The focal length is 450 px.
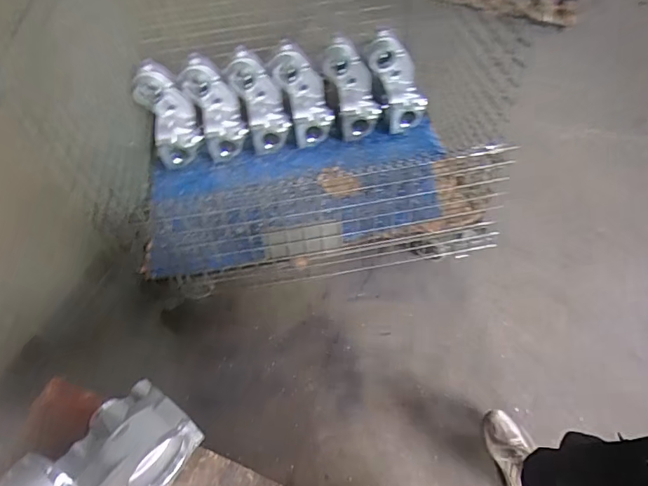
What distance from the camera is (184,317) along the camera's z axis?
162.4 centimetres

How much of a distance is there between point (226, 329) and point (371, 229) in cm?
61.1

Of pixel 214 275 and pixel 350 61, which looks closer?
pixel 214 275

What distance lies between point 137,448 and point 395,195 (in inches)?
36.09

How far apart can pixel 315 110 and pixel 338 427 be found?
1.157 meters

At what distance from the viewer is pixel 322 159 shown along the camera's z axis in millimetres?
1750

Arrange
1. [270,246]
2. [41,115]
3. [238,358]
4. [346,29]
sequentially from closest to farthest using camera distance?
[41,115] < [270,246] < [238,358] < [346,29]

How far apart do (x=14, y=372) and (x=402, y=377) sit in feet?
4.429

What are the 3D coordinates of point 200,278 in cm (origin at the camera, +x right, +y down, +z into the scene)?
(-40.1, 11.5, 146.9)

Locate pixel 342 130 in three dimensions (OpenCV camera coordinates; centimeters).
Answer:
(7.4, -44.8, 180.5)

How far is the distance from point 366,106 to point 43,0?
1.119 meters

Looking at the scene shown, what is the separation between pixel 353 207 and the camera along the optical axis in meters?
1.352

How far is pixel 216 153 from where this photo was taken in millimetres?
1794

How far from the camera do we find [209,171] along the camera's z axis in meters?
1.805

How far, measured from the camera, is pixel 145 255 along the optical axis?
54.53 inches

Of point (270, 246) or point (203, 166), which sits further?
point (203, 166)

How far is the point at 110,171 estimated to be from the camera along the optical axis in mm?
1729

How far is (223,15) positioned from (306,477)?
1810 millimetres

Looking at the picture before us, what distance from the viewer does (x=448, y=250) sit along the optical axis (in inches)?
58.18

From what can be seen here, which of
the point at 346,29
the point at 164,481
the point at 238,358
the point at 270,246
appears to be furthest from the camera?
the point at 346,29

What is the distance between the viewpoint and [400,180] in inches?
49.94

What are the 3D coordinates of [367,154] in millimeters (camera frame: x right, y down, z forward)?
(168, -346, 1769)

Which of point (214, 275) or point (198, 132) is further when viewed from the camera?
point (198, 132)
